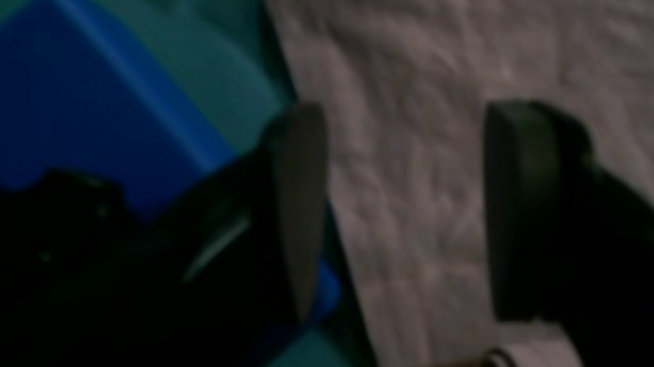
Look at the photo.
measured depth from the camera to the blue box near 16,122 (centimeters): 16
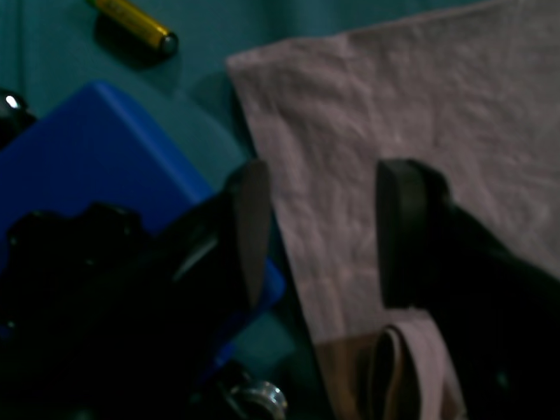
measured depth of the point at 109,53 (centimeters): 21
